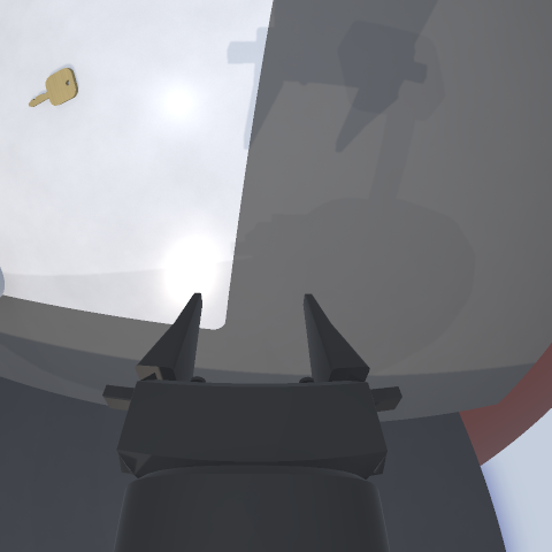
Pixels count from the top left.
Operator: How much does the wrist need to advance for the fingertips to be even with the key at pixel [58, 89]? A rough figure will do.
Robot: 7 centimetres
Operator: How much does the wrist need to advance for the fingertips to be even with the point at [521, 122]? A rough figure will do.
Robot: 8 centimetres
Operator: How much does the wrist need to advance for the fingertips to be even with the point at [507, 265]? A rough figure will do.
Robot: 8 centimetres
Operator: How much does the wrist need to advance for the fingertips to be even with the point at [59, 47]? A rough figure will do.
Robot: 7 centimetres
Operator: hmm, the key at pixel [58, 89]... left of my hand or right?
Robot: Left
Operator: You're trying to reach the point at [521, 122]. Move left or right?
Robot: Right
